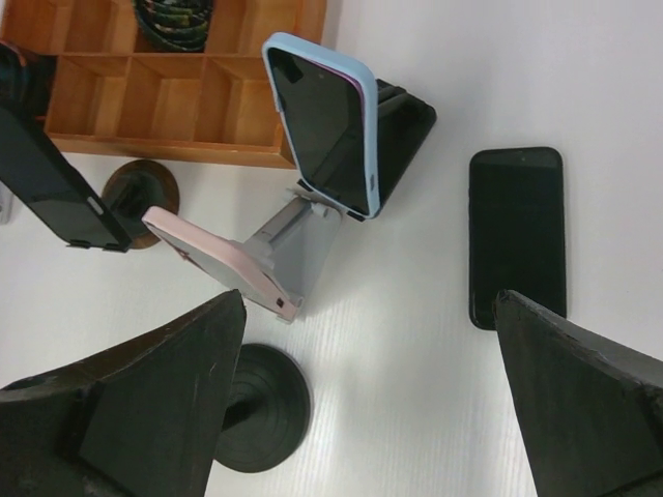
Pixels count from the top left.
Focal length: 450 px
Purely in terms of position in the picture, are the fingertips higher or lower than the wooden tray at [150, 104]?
lower
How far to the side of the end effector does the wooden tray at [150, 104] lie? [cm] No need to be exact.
left by 23
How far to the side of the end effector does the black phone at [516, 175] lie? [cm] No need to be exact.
right by 12
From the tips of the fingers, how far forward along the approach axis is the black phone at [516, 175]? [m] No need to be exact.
0.20
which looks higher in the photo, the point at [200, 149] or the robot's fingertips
the point at [200, 149]
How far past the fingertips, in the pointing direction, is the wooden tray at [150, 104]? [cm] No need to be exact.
32
